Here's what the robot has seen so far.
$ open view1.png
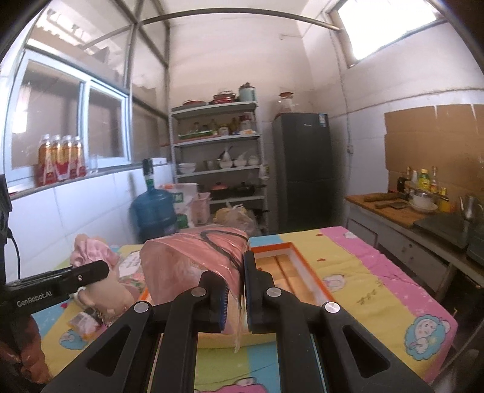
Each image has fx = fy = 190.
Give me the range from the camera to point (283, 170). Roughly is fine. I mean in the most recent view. 1913 mm
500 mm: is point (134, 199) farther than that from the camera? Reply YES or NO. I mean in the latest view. YES
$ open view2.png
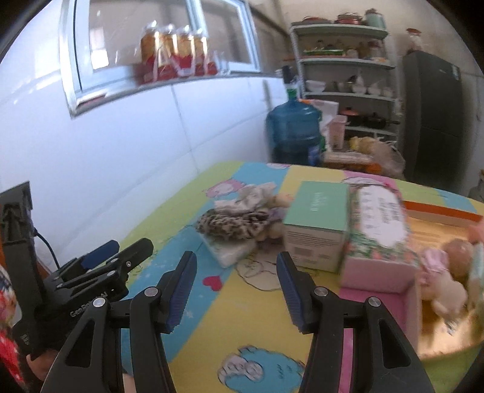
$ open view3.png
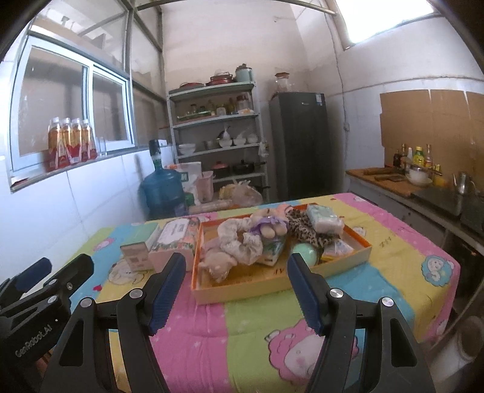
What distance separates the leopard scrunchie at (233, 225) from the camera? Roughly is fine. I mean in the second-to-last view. 203 mm
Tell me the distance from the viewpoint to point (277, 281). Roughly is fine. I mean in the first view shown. 320 mm
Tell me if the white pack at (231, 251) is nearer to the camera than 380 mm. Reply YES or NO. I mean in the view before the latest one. YES
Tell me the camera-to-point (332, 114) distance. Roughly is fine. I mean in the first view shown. 1830 mm
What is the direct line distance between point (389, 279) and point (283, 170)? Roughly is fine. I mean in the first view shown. 1754 mm
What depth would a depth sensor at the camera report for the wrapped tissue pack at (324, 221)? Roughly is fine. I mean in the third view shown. 282 mm
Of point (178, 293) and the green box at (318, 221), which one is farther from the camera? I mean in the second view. the green box at (318, 221)
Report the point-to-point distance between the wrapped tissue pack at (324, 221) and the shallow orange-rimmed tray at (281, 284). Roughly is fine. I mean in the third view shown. 123 mm
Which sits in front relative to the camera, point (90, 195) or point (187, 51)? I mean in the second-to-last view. point (90, 195)
